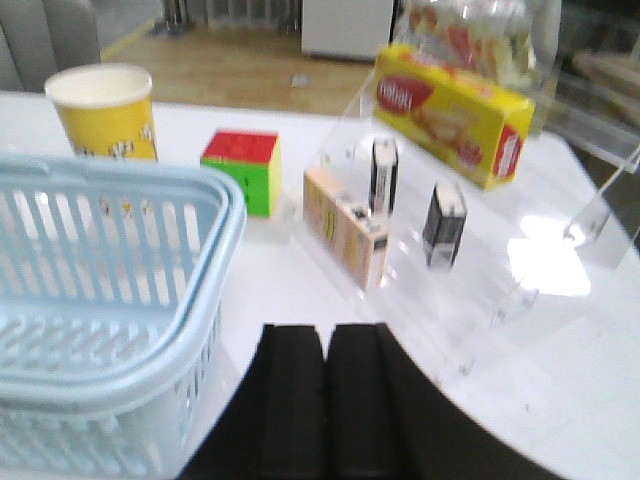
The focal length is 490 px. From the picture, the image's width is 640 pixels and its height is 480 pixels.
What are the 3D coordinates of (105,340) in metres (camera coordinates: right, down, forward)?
(-0.209, 0.111, 0.492)

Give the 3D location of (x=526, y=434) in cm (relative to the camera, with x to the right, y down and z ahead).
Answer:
(18.7, 18.3, 44.3)

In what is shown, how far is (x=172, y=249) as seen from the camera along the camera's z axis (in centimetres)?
45.8

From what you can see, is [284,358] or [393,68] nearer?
[284,358]

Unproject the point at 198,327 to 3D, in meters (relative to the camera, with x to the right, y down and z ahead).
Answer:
(-0.069, 0.058, 0.288)

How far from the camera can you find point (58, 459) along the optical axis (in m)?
0.359

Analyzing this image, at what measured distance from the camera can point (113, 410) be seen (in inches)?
10.09

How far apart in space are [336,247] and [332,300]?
6.7 centimetres

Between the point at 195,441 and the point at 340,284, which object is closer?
the point at 195,441

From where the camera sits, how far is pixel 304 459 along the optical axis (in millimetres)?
72

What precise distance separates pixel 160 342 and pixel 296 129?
2.151 feet

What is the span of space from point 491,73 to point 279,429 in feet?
1.554

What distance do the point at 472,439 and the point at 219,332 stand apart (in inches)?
17.29

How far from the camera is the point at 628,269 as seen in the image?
0.621 metres

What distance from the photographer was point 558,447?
0.433 m

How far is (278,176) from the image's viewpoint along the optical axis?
0.695m

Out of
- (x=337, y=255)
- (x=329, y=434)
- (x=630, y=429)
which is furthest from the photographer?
(x=337, y=255)

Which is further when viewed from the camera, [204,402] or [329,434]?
[204,402]

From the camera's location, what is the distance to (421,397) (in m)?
0.084

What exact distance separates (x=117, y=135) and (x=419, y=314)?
400 millimetres

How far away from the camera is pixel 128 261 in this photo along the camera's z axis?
1.548 feet

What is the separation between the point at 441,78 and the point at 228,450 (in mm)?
467

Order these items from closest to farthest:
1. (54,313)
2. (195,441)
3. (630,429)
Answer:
1. (195,441)
2. (630,429)
3. (54,313)
